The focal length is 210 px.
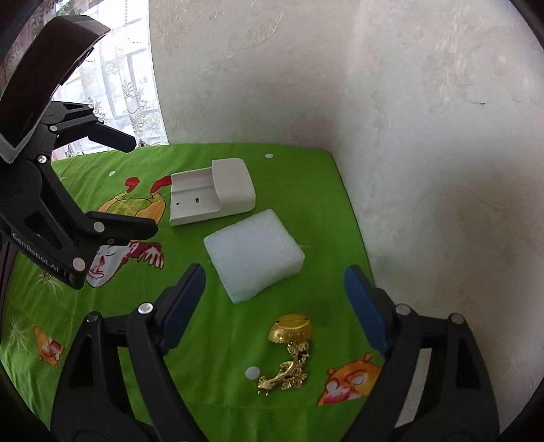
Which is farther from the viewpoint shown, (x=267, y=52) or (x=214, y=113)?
(x=214, y=113)

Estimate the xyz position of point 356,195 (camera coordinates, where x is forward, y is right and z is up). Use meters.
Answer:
(0.207, 0.084, 0.018)

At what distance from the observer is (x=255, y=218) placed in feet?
0.52

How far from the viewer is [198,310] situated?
133 millimetres

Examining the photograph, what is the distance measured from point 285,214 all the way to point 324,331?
111 mm

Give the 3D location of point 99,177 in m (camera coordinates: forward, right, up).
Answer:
(0.211, -0.242, 0.047)

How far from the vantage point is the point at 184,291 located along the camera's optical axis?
0.08m

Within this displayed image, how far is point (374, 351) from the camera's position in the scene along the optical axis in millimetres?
119

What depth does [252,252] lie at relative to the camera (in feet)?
0.46

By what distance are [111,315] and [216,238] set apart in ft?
0.38

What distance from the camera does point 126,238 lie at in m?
0.10

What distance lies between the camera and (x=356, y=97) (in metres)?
0.19

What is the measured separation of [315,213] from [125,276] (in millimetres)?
187

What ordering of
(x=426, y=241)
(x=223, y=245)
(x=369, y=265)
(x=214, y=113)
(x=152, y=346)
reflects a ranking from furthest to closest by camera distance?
1. (x=214, y=113)
2. (x=369, y=265)
3. (x=223, y=245)
4. (x=426, y=241)
5. (x=152, y=346)

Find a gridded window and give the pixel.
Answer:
(115, 85)

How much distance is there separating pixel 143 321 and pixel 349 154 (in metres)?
0.24

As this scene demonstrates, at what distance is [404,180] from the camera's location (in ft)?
0.41

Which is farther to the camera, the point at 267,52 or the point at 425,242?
the point at 267,52
